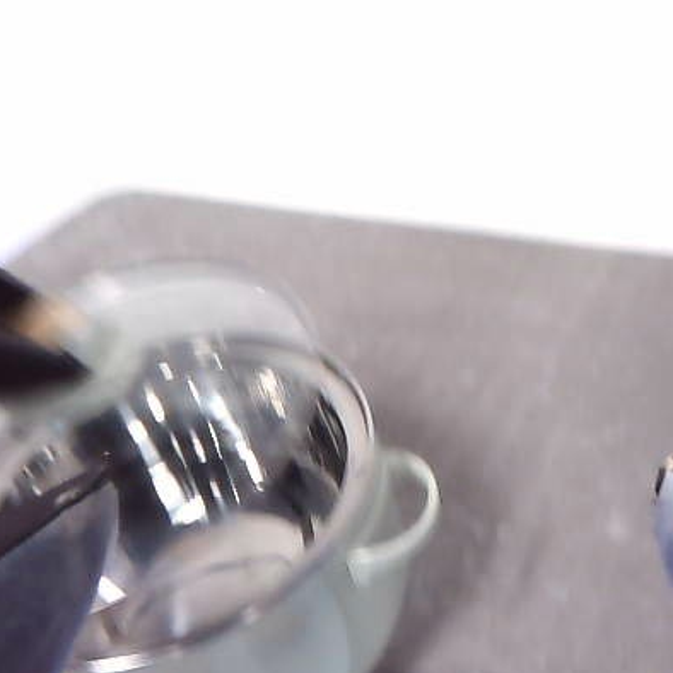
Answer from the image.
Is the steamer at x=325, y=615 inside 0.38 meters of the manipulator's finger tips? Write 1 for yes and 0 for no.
1
